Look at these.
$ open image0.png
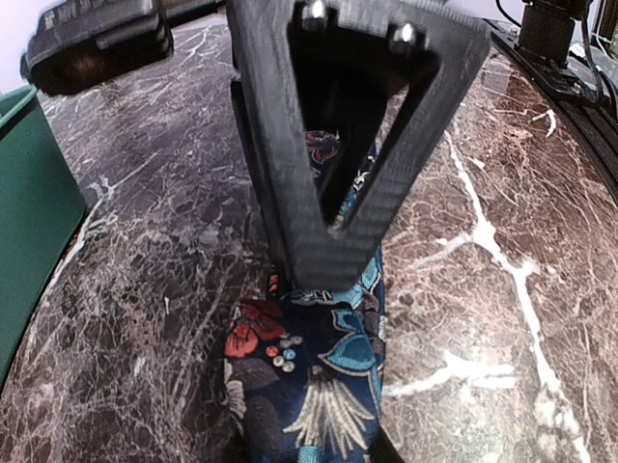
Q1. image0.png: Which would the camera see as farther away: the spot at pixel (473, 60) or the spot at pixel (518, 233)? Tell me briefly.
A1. Farther: the spot at pixel (518, 233)

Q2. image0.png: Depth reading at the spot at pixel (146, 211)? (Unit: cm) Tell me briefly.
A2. 17.3 centimeters or so.

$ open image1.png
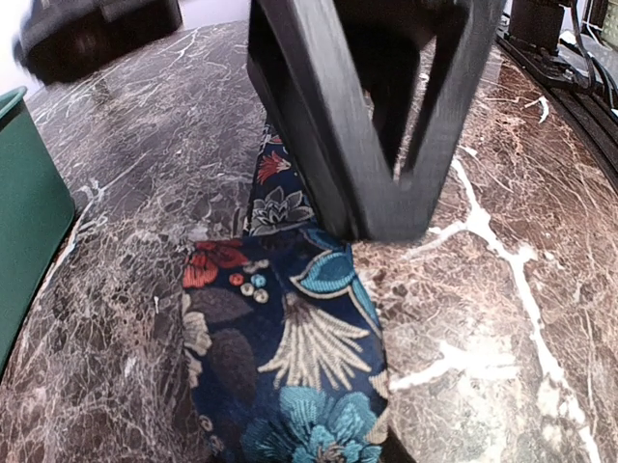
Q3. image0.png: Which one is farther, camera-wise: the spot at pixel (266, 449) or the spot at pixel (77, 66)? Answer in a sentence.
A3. The spot at pixel (77, 66) lies farther out.

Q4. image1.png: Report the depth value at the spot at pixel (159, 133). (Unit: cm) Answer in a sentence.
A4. It's about 22.3 centimeters away.

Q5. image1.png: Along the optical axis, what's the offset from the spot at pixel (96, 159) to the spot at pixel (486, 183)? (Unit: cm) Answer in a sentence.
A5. I'd say -5.9 centimeters.

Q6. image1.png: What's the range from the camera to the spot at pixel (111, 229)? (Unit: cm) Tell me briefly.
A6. 16.3 centimeters.

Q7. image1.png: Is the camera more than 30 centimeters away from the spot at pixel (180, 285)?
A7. Nope

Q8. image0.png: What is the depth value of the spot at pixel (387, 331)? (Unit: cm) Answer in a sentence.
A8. It's about 11.8 centimeters away.

